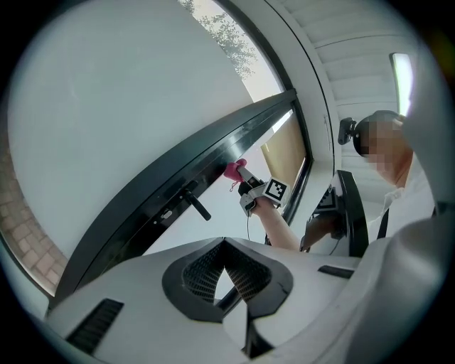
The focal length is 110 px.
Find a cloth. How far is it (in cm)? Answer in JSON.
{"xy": [234, 170], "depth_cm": 38.7}
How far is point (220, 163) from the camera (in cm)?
38.6
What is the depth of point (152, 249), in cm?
28.3
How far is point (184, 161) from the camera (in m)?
0.298
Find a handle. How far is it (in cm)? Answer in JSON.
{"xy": [195, 203], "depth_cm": 31.7}
